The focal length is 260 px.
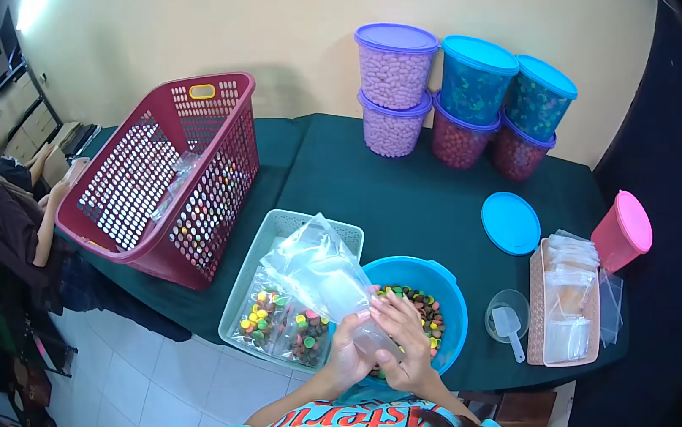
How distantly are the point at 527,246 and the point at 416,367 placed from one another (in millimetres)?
553

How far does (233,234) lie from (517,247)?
0.770 meters

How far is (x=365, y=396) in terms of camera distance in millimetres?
330

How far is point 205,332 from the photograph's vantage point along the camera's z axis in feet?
1.695

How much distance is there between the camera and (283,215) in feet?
1.958

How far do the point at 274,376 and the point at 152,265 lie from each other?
932 mm

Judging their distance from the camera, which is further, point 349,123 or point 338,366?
point 349,123

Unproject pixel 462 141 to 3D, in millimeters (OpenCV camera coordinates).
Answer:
(342, -196, 648)

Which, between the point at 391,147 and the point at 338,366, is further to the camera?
the point at 391,147

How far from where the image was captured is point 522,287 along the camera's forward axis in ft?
1.718

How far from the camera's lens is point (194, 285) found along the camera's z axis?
0.531 m

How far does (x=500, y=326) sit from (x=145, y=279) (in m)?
0.884

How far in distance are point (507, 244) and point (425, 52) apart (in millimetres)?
524

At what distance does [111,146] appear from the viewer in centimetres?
49.7

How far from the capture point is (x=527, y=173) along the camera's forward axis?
0.657 meters

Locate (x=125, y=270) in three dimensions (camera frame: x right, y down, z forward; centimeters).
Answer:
(-59.2, 16.8, 52.0)

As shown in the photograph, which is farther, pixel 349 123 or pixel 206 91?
pixel 349 123

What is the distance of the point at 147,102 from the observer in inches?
23.67

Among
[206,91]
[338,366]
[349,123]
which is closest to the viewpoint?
[338,366]

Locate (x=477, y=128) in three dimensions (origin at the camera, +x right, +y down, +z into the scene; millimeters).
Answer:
(375, -225, 606)

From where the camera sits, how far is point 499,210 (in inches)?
25.13

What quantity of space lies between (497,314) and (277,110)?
38.27 inches

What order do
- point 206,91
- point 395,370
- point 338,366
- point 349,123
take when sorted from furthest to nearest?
point 349,123 → point 206,91 → point 338,366 → point 395,370
